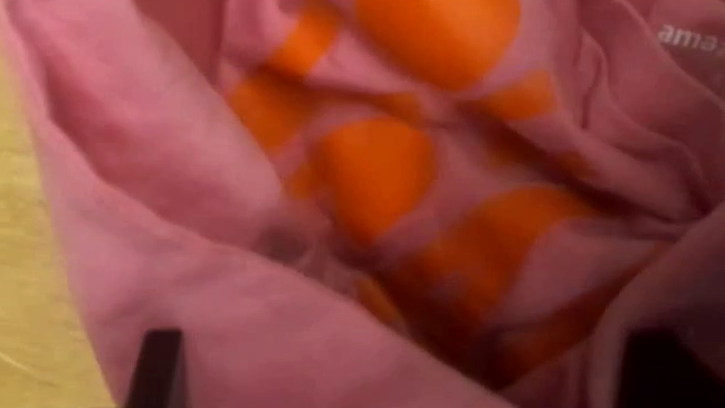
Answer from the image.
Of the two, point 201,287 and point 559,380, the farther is point 559,380.
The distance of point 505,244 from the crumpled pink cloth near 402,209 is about 0.025 m.
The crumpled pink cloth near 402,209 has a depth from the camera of 0.201 m.
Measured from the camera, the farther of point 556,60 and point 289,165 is point 289,165.
